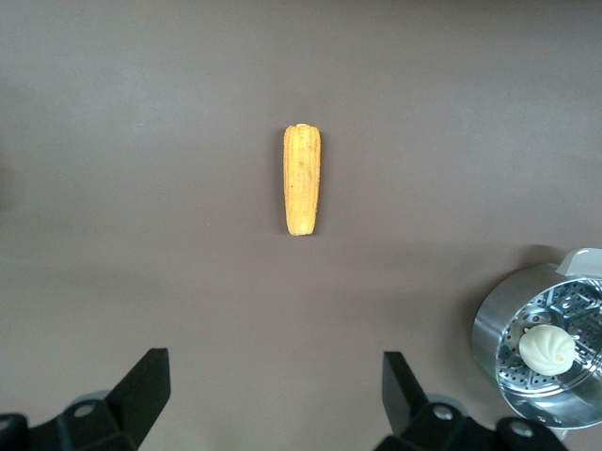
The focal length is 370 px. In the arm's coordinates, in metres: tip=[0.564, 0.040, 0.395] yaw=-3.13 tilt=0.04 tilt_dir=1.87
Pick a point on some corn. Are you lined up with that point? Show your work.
Corn: pixel (302, 138)
Spot straight below the gripper: (290, 229)
Offset right in the image ≈ 0.018 m
Offset up in the image ≈ 0.127 m
Image right, in the arm's axes = (cos(yaw), sin(yaw)) = (cos(-3.13), sin(-3.13)) = (-1.000, -0.012)
Image up, in the arm's axes = (-sin(yaw), cos(yaw)) = (0.012, -1.000)
Move = offset right · image right + offset up · image up = 0.018 · (-1.000, -0.012) + 0.127 · (0.012, -1.000) = (-0.016, -0.127) m
Target = tip + move = (0.564, 0.040) + (-0.016, -0.127) = (0.548, -0.087) m
Distance to move = √((-0.016)² + (-0.127)²) = 0.128 m
Lined up (within 0.02 m)? 0.128 ≥ 0.02, so no
